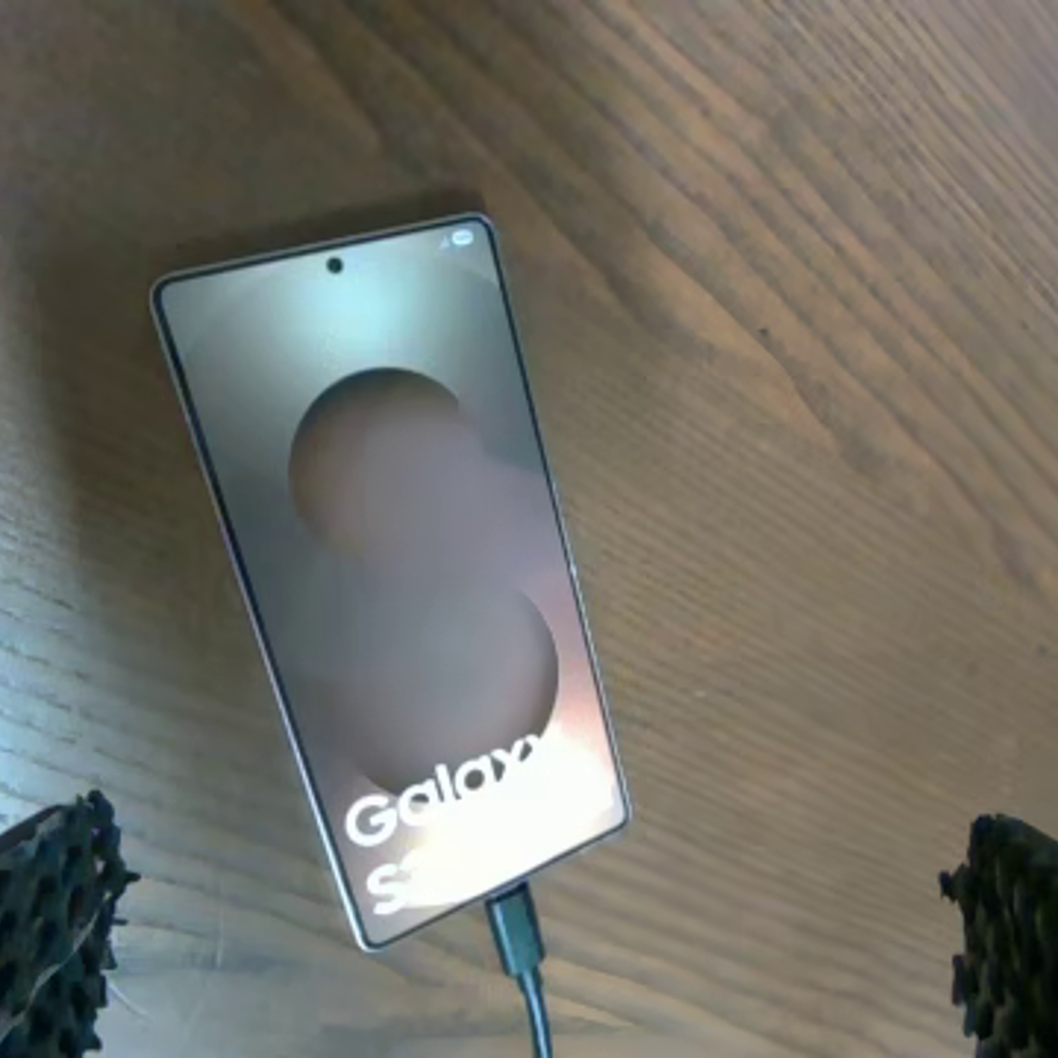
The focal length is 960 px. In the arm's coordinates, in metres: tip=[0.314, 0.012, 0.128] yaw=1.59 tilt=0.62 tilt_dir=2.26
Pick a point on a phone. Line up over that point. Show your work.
Phone: at (348, 362)
Where the gripper would land: (264, 638)
Offset right in the image ≈ 0.018 m
Offset up in the image ≈ 0.060 m
Image right, in the arm's axes = (cos(yaw), sin(yaw)) = (cos(1.59), sin(1.59)) = (-0.019, 1.000)
Image up, in the arm's axes = (-sin(yaw), cos(yaw)) = (-1.000, -0.019)
Move = offset right × image right + offset up × image up = 0.018 × (-0.019, 1.000) + 0.060 × (-1.000, -0.019) = (-0.060, 0.017) m
New position = tip + move = (0.314, 0.012) + (-0.060, 0.017) = (0.254, 0.029) m
Length of the move = √((-0.060)² + 0.017²) = 0.062 m
Lined up before moving (within 0.02 m)? 0.062 ≥ 0.02, so no
